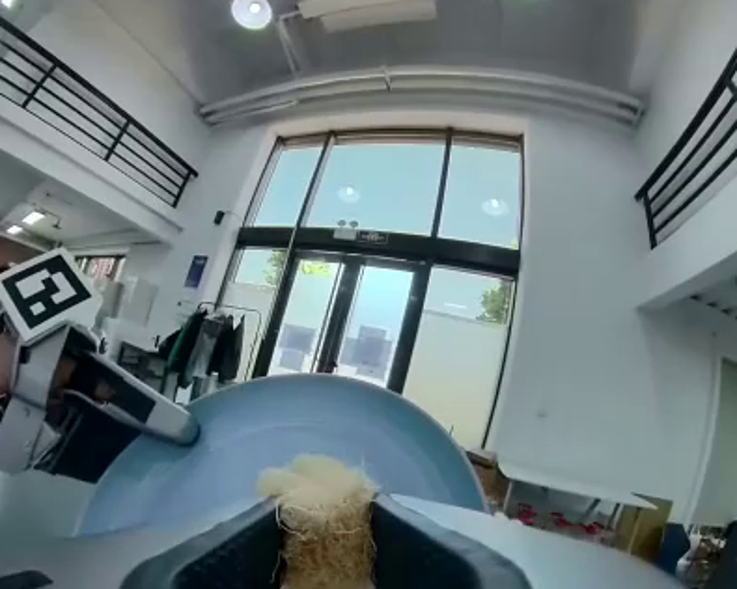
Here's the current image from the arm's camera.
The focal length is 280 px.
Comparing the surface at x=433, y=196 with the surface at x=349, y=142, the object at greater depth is the surface at x=349, y=142.
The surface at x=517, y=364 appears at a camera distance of 2.3 m.
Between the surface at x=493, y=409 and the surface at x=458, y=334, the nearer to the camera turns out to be the surface at x=493, y=409.
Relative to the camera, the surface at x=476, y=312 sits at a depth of 2.8 m.
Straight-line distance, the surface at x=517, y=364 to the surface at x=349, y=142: 3.6 m.
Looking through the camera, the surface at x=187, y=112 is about 3.8 m away.
